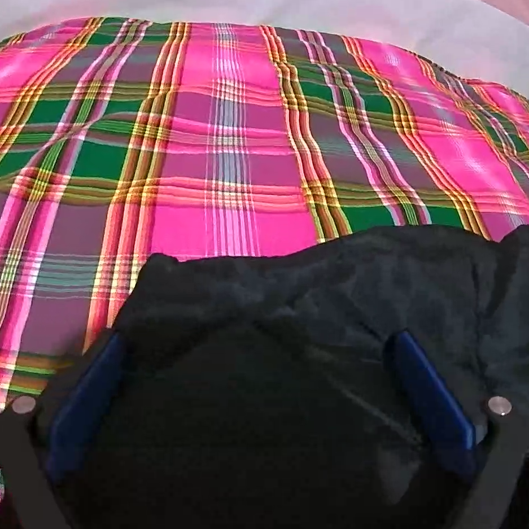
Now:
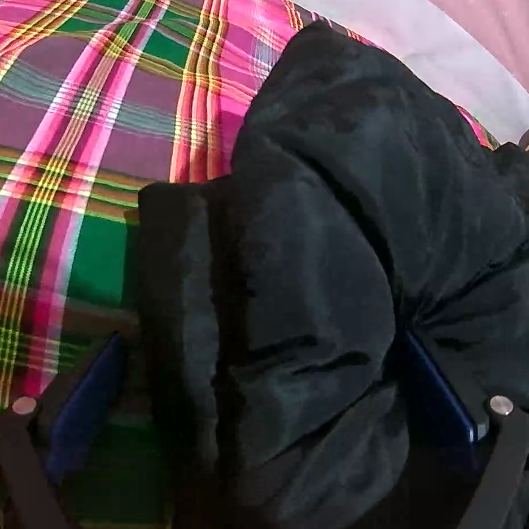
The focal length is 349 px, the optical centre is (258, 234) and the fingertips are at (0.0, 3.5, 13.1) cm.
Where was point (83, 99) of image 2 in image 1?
[6, 267]
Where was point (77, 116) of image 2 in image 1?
[1, 290]
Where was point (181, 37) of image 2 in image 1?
[118, 137]
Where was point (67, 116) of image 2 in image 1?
out of view
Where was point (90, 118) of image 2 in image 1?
[12, 289]
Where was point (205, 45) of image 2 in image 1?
[147, 135]
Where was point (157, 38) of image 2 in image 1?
[89, 151]
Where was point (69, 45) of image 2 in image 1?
out of view
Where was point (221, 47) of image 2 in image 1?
[169, 128]
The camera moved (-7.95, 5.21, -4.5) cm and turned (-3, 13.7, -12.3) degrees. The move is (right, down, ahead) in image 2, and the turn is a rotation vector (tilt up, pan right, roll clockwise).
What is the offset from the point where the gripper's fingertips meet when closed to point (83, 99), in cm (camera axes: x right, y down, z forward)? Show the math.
Same point in image 1: (6, 267)
Lens distortion: too large to triangulate
Depth by eye ~ 16.6 cm
Right of the camera ~ -9.7 cm
Down from the camera ~ -7.5 cm
Offset = (right, down, depth) - fingertips = (-9.7, -7.5, 16.6) - (0.0, 3.5, 13.1) = (-9.7, -11.0, 3.5) cm
Between the fingers? no
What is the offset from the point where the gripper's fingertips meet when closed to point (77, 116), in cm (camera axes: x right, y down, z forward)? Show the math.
Same point in image 1: (1, 290)
Lens distortion: too large to triangulate
Depth by eye ~ 15.7 cm
Right of the camera ~ -9.5 cm
Down from the camera ~ -6.2 cm
Offset = (right, down, depth) - fingertips = (-9.5, -6.2, 15.7) - (0.0, 3.5, 13.1) = (-9.5, -9.7, 2.6) cm
Between the fingers? no
